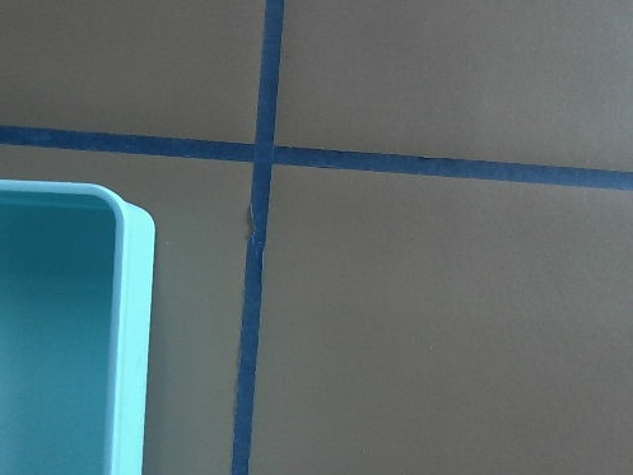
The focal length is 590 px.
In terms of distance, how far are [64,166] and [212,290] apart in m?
0.107

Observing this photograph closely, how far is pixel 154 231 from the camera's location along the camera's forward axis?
322 mm

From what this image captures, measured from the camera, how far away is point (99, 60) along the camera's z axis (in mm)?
315

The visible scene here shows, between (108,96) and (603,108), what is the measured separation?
0.277 meters

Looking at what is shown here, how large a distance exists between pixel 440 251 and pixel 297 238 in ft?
0.266

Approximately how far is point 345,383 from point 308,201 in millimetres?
105

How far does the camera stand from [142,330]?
309 millimetres

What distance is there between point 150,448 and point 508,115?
27.5 centimetres

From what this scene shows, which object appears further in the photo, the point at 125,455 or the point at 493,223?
the point at 493,223

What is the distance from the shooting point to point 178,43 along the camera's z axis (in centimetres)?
31.8

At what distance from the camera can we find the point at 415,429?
13.42 inches

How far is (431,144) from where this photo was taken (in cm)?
33.2

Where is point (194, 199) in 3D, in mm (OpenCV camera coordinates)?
(-68, -21, 323)

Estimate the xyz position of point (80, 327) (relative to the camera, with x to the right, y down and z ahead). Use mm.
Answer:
(-128, 49, 314)

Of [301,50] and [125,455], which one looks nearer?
[125,455]

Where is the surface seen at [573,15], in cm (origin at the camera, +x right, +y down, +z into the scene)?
(14.5, -12.5, 33.4)

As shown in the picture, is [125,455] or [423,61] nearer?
[125,455]

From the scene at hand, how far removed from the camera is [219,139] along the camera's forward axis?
1.058 ft

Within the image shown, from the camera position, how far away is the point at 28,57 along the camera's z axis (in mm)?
312

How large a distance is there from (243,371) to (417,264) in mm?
115

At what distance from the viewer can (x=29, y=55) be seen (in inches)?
12.27
